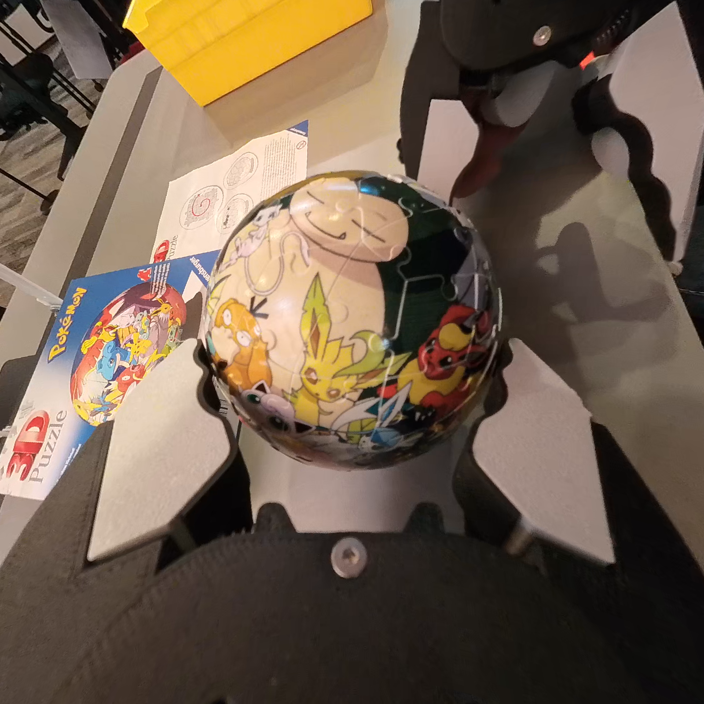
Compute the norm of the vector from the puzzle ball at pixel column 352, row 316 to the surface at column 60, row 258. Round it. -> 58cm
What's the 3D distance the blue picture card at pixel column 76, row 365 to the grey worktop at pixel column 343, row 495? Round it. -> 24cm
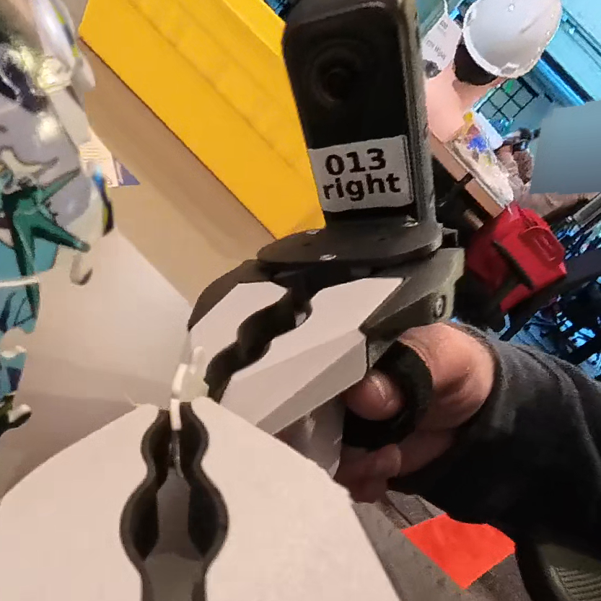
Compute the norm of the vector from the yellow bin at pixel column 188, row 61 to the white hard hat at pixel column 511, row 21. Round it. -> 139cm
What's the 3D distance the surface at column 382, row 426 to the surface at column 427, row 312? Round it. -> 4cm
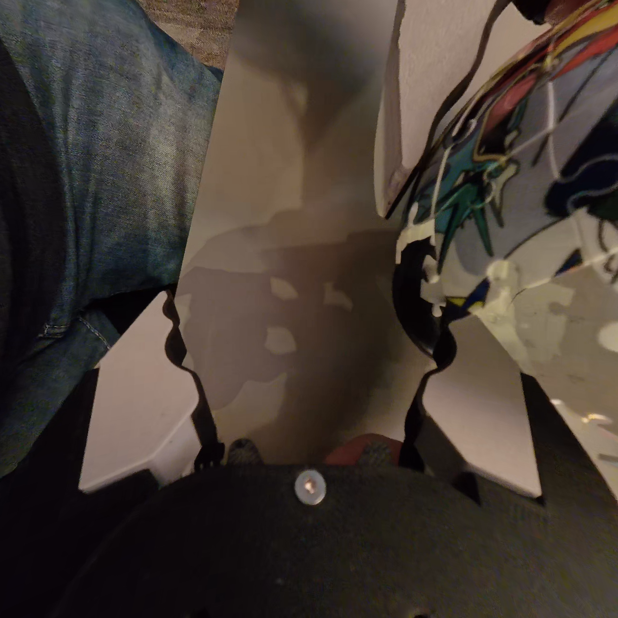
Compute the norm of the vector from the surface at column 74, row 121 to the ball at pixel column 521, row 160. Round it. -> 25cm
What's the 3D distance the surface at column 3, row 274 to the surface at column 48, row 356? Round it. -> 11cm
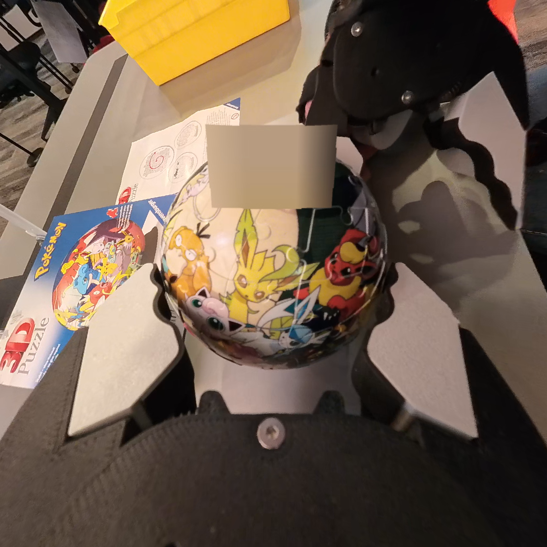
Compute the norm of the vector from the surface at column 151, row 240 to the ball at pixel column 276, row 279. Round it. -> 19cm
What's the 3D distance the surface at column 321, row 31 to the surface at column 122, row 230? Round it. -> 38cm
